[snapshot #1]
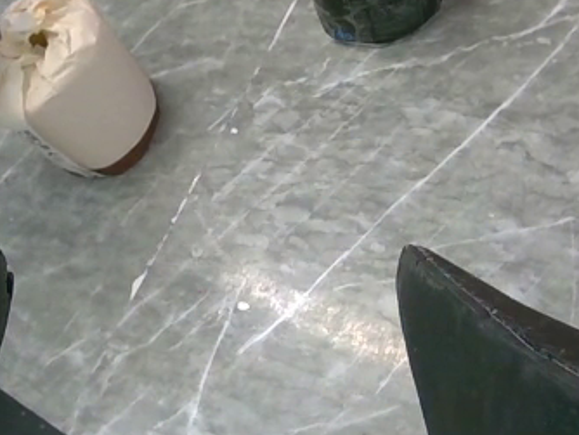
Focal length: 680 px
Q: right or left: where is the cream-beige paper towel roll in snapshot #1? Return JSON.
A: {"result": "left"}
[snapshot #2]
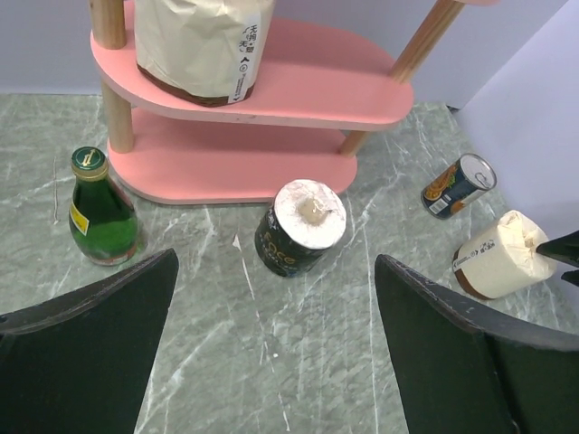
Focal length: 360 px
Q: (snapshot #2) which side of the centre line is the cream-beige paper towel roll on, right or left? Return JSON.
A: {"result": "right"}
